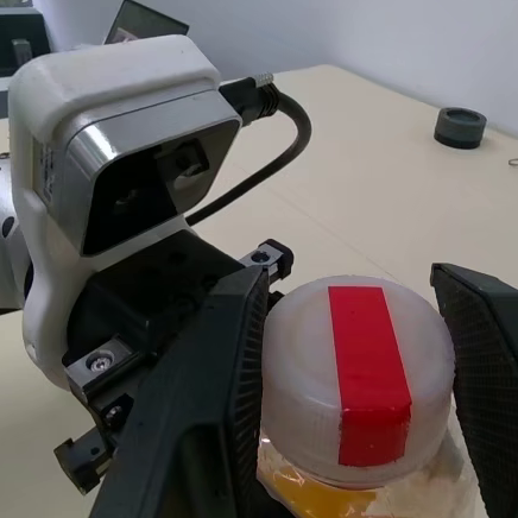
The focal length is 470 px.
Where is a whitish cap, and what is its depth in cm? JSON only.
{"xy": [359, 360], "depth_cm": 8.1}
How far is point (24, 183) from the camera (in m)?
0.121
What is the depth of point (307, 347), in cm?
8.5
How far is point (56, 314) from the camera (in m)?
0.143
